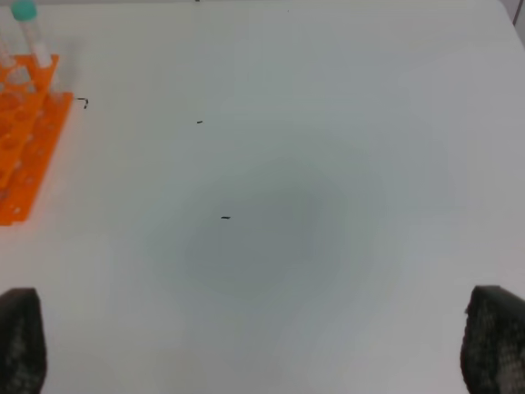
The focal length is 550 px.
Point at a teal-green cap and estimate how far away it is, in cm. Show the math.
Pixel: (23, 8)
Edges: (11, 12), (35, 7)
Apparent span = sqrt((35 - 11)^2 + (12 - 7)^2) = 25 px
Physical span: about 2.1 cm
Depth = focal length * physical span / apparent span = 550 * 2.1 / 25 = 46.2 cm
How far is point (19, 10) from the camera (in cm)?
50.5
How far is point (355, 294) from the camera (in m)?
0.418
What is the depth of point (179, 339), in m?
0.398
